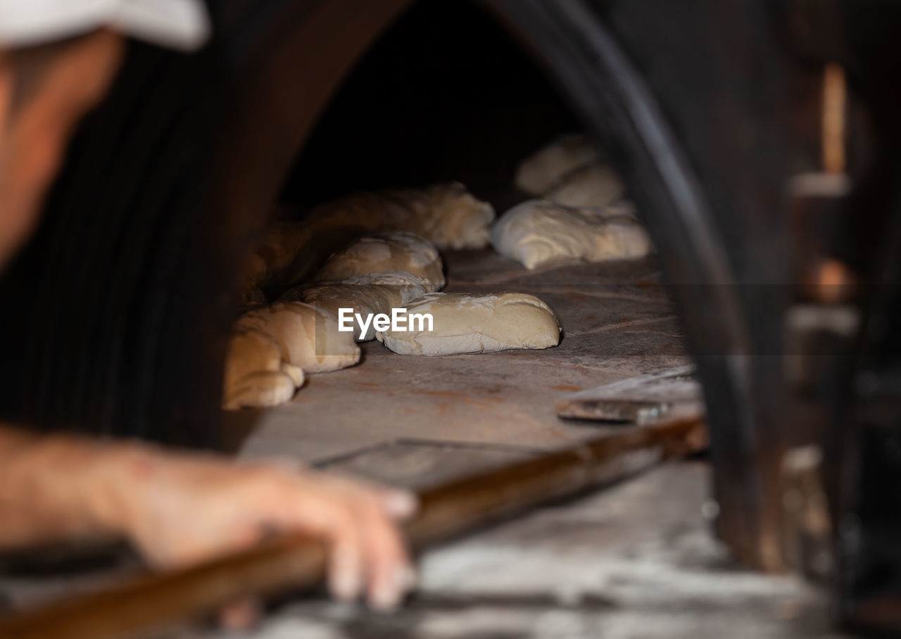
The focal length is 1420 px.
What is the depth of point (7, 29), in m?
1.11
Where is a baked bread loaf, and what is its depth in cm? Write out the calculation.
Position in the image: (475, 325)
Edges: (377, 334), (556, 318)
Size in pixels = sqrt((556 - 377)**2 + (334 - 318)**2) = 180 px
Physical size ~ 25.0 cm
Depth = focal length * physical size / size in pixels = 1420 * 25.0 / 180 = 197.2 cm
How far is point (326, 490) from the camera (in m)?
1.08
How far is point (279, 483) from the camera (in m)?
1.08
